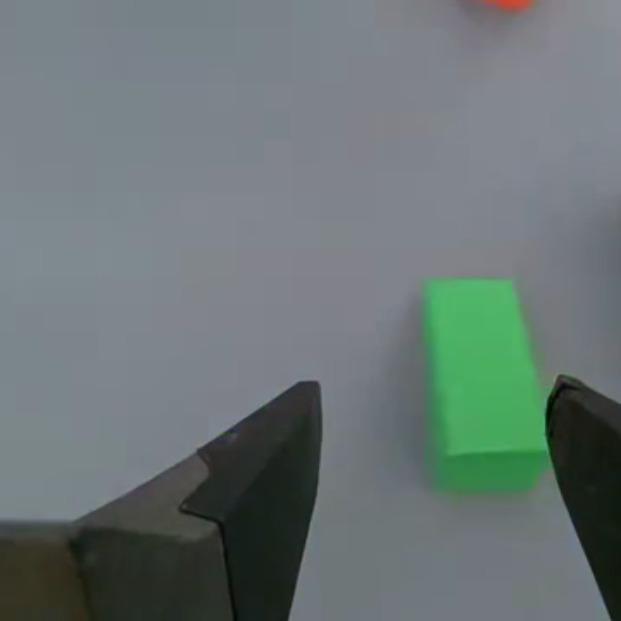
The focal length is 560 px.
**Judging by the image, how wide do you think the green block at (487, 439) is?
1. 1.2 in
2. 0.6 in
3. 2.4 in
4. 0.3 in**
1

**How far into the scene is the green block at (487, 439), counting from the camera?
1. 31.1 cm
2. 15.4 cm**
2

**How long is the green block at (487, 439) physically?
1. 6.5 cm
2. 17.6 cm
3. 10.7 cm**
1

